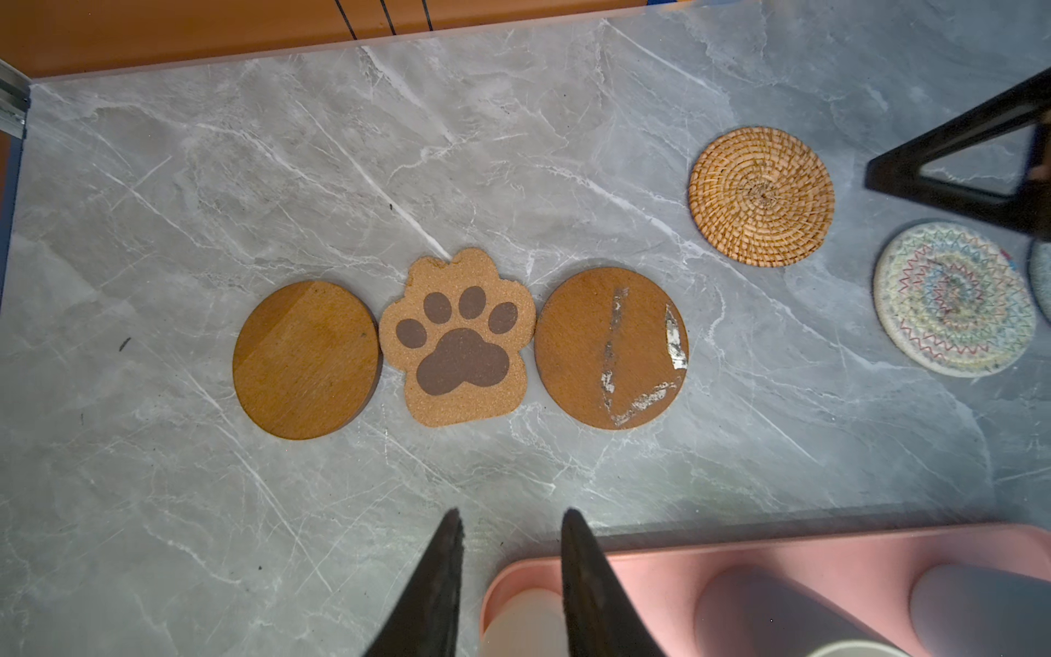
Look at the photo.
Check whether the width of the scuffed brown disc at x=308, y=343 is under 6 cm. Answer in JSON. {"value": false}
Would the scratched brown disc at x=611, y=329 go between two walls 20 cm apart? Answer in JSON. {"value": true}
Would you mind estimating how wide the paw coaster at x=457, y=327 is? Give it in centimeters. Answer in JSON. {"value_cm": 11.5}
